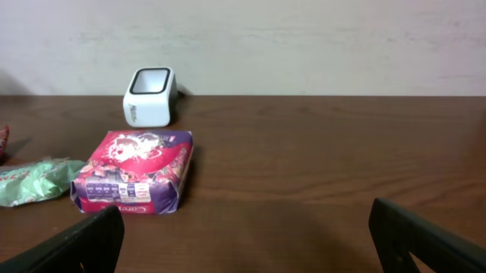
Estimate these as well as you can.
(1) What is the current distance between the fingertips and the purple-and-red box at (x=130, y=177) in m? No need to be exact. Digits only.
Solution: 0.22
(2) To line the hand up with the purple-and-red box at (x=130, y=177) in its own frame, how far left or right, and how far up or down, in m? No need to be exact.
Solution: 0.13 left / 0.09 down
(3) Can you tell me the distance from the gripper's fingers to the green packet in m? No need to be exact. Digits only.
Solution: 0.33
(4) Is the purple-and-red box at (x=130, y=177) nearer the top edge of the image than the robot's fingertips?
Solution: yes
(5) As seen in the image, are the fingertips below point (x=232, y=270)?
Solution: no
